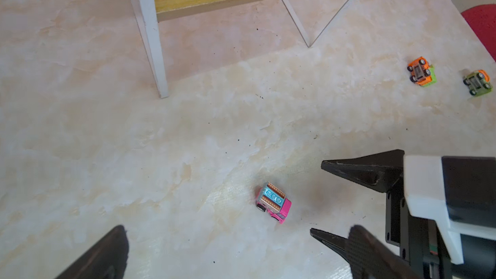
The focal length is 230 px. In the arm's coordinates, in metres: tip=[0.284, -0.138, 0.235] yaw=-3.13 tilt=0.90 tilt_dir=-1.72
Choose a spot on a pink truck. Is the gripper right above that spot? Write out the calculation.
Pink truck: at (272, 202)
Where the gripper would land: (205, 220)
Offset right in the picture ≈ 0.084 m
Offset up in the picture ≈ 0.019 m
Picture right, in the arm's axes = (cos(yaw), sin(yaw)) = (cos(-3.13), sin(-3.13)) = (-1.000, -0.012)
Picture up, in the arm's axes = (-sin(yaw), cos(yaw)) = (0.012, -1.000)
Move = offset right · picture right + offset up · picture up = 0.084 · (-1.000, -0.012) + 0.019 · (0.012, -1.000) = (-0.084, -0.020) m
Target = tip + move = (0.284, -0.138) + (-0.084, -0.020) = (0.200, -0.158) m
Length of the move = √((-0.084)² + (-0.020)²) = 0.086 m
Lined up (within 0.02 m)? 0.086 ≥ 0.02, so no
